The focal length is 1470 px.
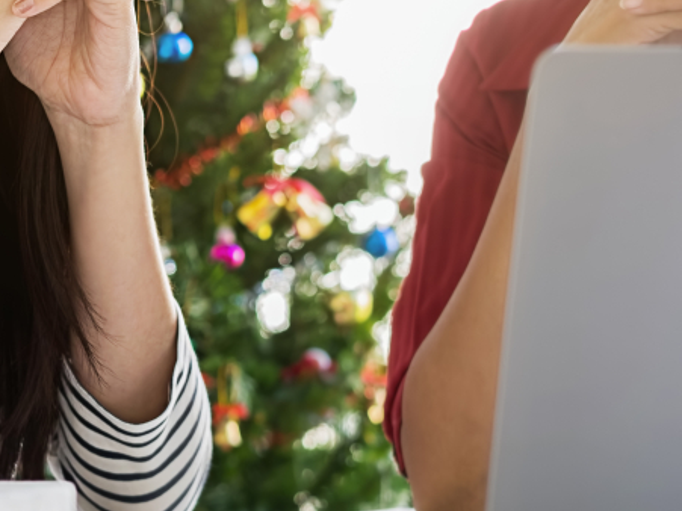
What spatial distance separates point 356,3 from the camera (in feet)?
11.3

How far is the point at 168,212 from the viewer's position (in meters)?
2.73

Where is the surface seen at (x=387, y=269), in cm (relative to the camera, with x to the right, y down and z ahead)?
(9, 3, 296)

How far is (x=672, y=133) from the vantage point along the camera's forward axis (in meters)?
0.55

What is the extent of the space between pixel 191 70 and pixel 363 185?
41 centimetres

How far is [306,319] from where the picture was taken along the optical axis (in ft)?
9.49

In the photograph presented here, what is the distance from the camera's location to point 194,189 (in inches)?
109

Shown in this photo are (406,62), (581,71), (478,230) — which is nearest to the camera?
(581,71)

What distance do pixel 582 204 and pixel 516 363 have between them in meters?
0.06

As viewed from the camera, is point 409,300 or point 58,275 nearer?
point 58,275

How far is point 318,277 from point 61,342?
5.68 ft

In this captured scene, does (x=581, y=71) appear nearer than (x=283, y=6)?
Yes

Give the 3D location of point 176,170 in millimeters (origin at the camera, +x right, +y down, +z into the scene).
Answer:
(-310, -161, 2760)

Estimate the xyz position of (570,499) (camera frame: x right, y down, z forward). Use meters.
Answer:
(0.09, 0.09, 0.56)

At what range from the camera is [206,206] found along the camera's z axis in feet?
9.10

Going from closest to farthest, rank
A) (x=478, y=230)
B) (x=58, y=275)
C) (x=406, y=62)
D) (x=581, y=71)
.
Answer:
(x=581, y=71), (x=58, y=275), (x=478, y=230), (x=406, y=62)

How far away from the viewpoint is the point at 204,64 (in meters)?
2.79

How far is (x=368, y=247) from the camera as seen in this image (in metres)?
2.90

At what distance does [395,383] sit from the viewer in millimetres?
1418

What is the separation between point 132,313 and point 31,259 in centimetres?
10

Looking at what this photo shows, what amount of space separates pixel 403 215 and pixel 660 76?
8.00 ft

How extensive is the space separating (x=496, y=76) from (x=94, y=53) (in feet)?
1.70
